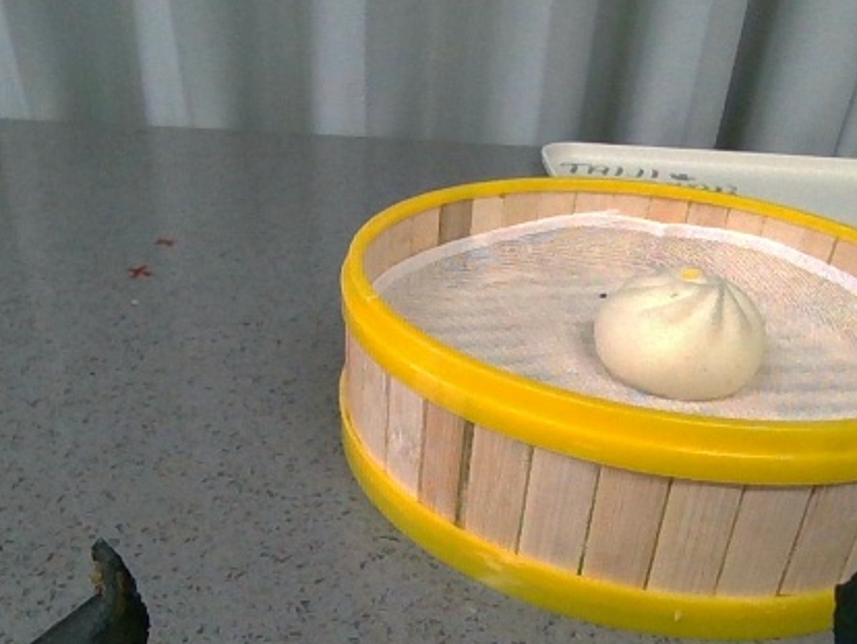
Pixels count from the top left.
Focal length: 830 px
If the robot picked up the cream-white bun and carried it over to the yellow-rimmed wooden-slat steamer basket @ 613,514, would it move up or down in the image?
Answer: down
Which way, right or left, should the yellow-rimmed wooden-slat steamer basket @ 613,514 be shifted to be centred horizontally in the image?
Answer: left
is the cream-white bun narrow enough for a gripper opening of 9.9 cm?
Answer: Yes
